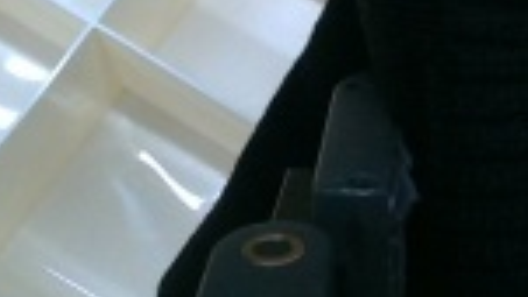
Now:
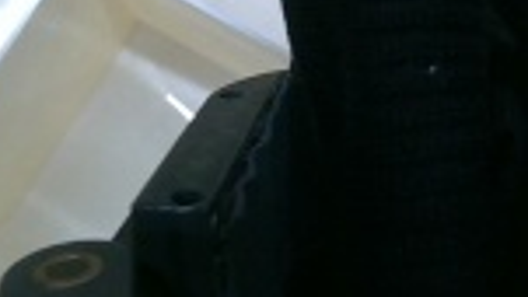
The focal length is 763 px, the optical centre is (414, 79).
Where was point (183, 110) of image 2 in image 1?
[155, 162]
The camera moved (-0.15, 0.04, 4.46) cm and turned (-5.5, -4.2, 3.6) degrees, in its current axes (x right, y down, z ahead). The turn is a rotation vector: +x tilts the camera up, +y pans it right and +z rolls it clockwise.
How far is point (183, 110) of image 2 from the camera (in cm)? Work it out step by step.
Same point in image 1: (155, 162)
Lens distortion: small
With the camera's turn undone = (155, 162) rotated by (5.5, 4.2, -3.6) degrees = (221, 101)
Parallax in x = 221 - 183 = 38 px
Pixels from centre = 221 - 414 = -193 px
Depth = (focal length * move right - pixels from centre * move ahead) / parallax = (763 * (-0.15) - (-193) * 4.46) / 38 = (-114.45 - (-860.78)) / 38 = 746.33 / 38 = 19.6 cm
